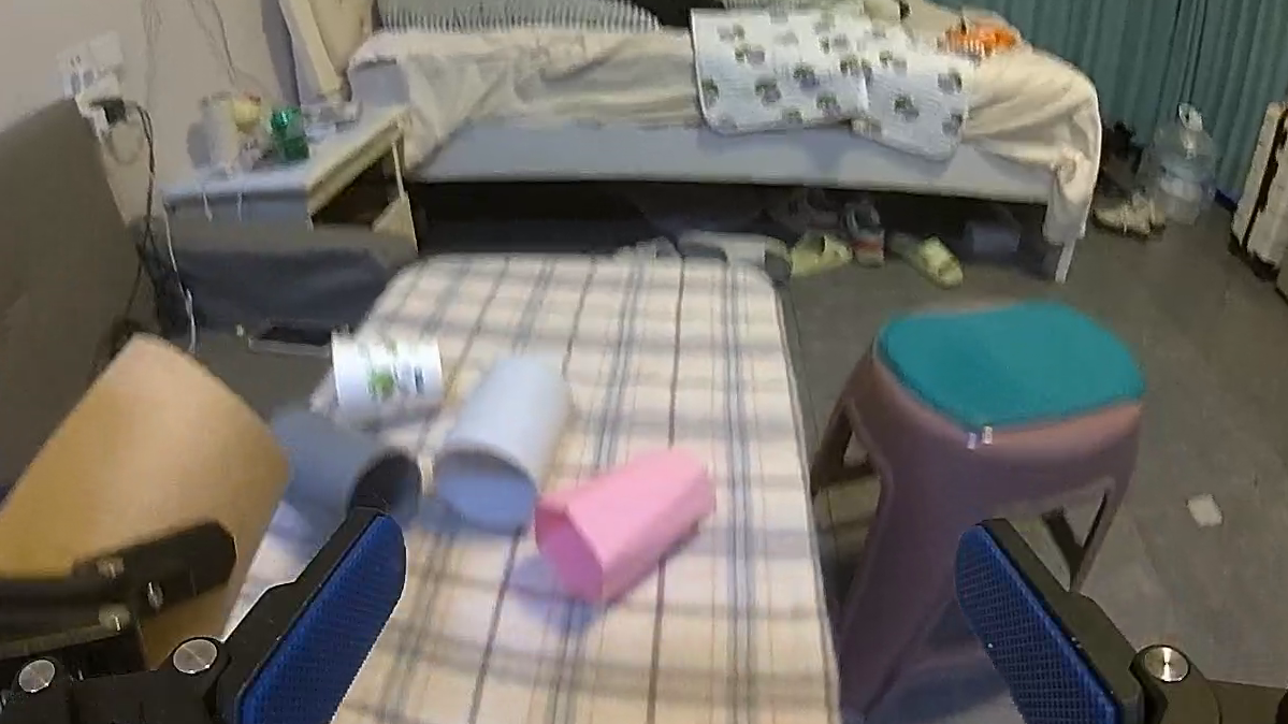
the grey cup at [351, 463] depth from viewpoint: 35 cm
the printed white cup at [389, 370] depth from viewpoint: 45 cm
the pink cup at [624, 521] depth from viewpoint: 34 cm
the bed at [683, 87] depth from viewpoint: 149 cm
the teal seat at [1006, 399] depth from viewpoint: 58 cm
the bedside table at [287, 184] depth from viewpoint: 102 cm
